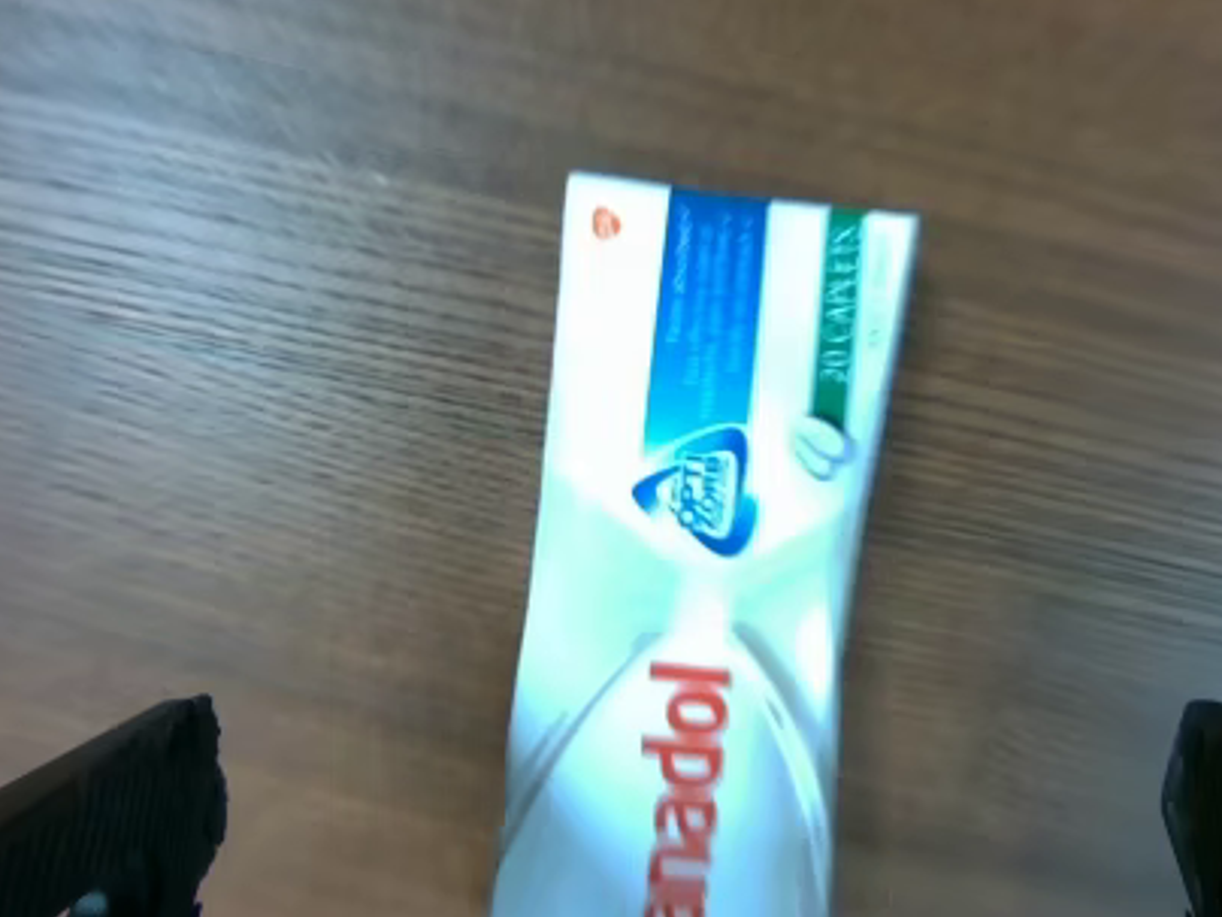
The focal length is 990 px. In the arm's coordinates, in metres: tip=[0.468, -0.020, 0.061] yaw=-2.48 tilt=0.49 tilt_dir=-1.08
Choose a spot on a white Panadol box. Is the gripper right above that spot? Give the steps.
White Panadol box: pixel (730, 295)
Spot straight below the gripper: (665, 649)
Offset right in the picture ≈ 0.009 m
Offset up in the picture ≈ 0.050 m
Picture right, in the arm's axes = (cos(yaw), sin(yaw)) = (cos(-2.48), sin(-2.48)) = (-0.789, -0.614)
Picture up, in the arm's axes = (-sin(yaw), cos(yaw)) = (0.614, -0.789)
Move = offset right * picture right + offset up * picture up = 0.009 * (-0.789, -0.614) + 0.050 * (0.614, -0.789) = (0.024, -0.045) m
New position = tip + move = (0.468, -0.020) + (0.024, -0.045) = (0.492, -0.065) m
Distance to move = sqrt(0.024^2 + (-0.045)^2) = 0.051 m
Lined up (within 0.02 m)? 0.051 >= 0.02, so no
